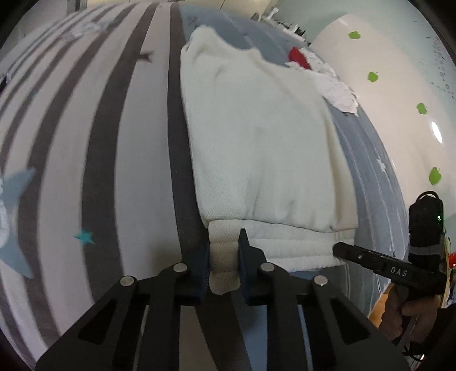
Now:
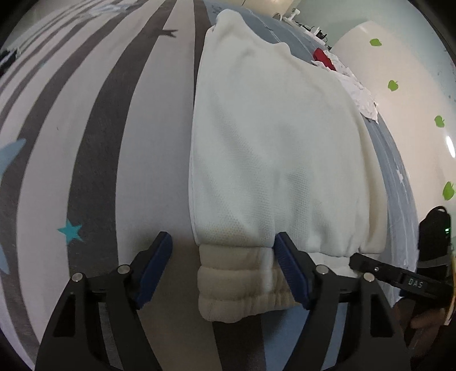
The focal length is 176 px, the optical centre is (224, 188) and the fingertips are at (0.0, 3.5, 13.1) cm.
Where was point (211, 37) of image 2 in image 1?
[186, 57]
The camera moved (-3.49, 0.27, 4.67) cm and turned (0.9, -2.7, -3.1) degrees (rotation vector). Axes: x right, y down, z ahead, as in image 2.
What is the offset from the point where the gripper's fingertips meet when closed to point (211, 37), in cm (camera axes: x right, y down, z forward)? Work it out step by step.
In image 1: (186, 57)
Lens distortion: too large to triangulate
Depth by eye ≈ 18.5 cm
Right of the camera ≈ -1.9 cm
Down from the camera ≈ -22.0 cm
From the fingertips = (right, down, depth) − fingertips = (-1.9, -22.0, 18.5) − (0.0, 3.5, 13.1) = (-1.9, -25.5, 5.4) cm
Is that point where the fingertips would close? no
